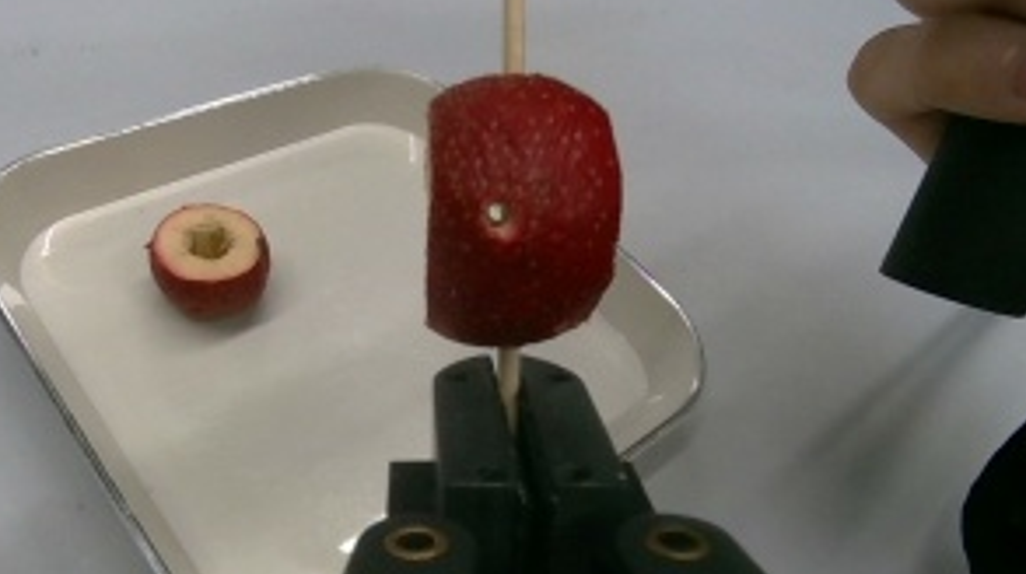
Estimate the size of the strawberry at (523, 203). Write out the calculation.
Actual size: about 3.0 cm
Endpoints: (521, 345), (526, 75)
Size in the image = sqrt((526 - 521)^2 + (345 - 75)^2) = 270 px
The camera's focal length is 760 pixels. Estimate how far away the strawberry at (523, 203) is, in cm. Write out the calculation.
Distance from the camera = focal length * actual size / size in the image = 760 * 3.0 / 270 = 8.4 cm
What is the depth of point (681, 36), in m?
0.34
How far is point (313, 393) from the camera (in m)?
0.19
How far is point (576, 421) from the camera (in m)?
0.09
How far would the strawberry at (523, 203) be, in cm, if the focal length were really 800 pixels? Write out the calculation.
Distance from the camera = focal length * actual size / size in the image = 800 * 3.0 / 270 = 8.9 cm
